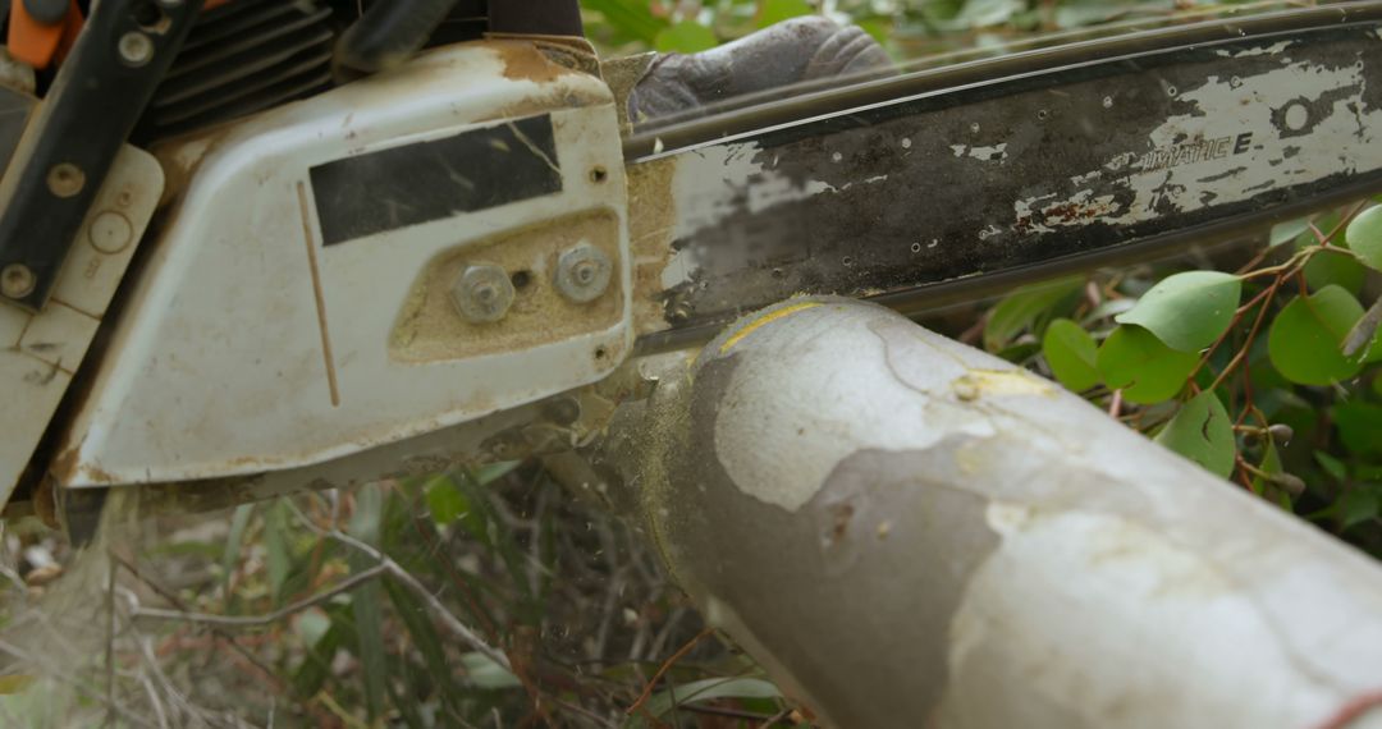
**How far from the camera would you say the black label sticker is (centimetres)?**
61.8 cm

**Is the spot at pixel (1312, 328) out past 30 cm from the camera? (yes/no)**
yes

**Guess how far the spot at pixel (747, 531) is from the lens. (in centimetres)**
58.7 cm

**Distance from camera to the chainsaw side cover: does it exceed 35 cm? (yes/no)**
yes

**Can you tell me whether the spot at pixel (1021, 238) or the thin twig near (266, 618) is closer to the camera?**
the spot at pixel (1021, 238)

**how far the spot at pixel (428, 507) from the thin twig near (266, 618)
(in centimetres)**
9.8 cm

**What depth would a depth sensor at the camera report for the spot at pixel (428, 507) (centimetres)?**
94.5 cm

